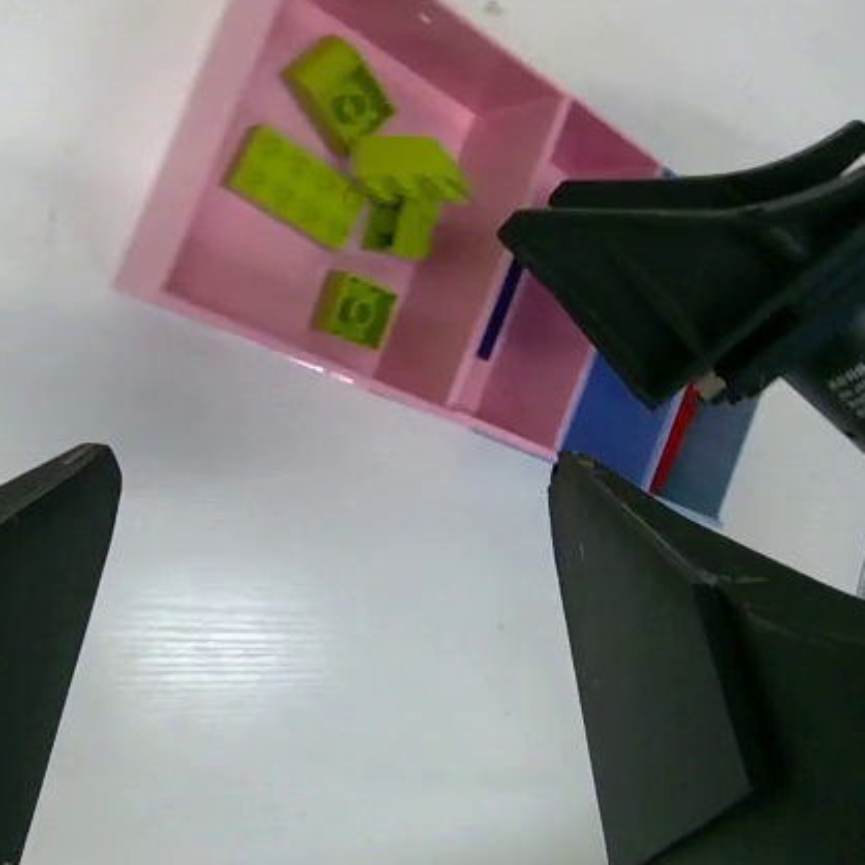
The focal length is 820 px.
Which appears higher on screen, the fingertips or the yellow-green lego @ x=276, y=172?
The yellow-green lego @ x=276, y=172 is higher in the photo.
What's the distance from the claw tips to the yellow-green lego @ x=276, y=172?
My estimate: 250 mm.
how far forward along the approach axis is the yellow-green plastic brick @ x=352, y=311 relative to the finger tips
About 199 mm along the axis.
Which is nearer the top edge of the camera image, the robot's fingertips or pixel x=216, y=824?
The robot's fingertips are nearer the top of the camera image than pixel x=216, y=824.
